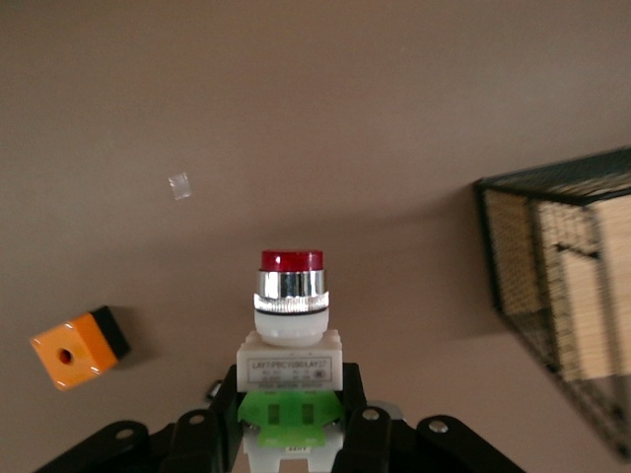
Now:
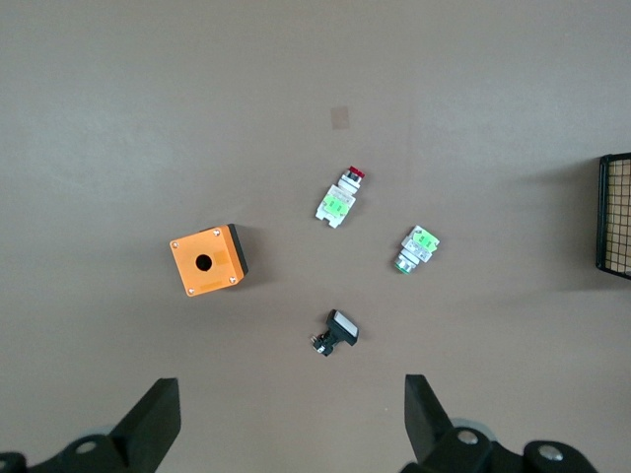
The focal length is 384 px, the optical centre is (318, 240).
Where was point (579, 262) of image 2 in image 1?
[472, 305]
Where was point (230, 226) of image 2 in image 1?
[97, 311]
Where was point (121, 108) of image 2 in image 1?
out of view
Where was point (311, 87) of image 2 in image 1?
[146, 159]
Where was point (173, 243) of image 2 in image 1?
[33, 339]
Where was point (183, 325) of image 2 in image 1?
[86, 406]
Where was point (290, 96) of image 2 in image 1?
[129, 172]
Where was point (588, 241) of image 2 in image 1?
[478, 281]
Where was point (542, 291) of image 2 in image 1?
[436, 341]
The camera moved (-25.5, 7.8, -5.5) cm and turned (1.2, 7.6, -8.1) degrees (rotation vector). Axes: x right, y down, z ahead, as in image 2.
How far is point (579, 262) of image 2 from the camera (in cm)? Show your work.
Match in image 1: (472, 305)
Lens distortion: small
Corrected for the turn = (472, 305) rotated by (-1.2, -7.6, 8.1) degrees = (406, 327)
Shift in x = 406 − 579 = -173 px
Pixels from centre = 406 − 318 = 88 px
Depth = (focal length × move right − pixels from centre × move ahead) ÷ shift = (384 × (-25.5) − 88 × (-5.5)) ÷ (-173) = (-9792 − (-484)) ÷ (-173) = -9308 ÷ (-173) = 53.8 cm
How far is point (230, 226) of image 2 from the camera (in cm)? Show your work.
Match in image 1: (97, 311)
Lens distortion: small
Corrected for the turn = (97, 311) rotated by (-1.2, -7.6, 8.1) degrees = (13, 288)
Shift in x = 13 − 230 = -217 px
Pixels from centre = 13 − 318 = -305 px
Depth = (focal length × move right − pixels from centre × move ahead) ÷ shift = (384 × (-25.5) − (-305) × (-5.5)) ÷ (-217) = (-9792 − 1677.5) ÷ (-217) = -11469.5 ÷ (-217) = 52.9 cm
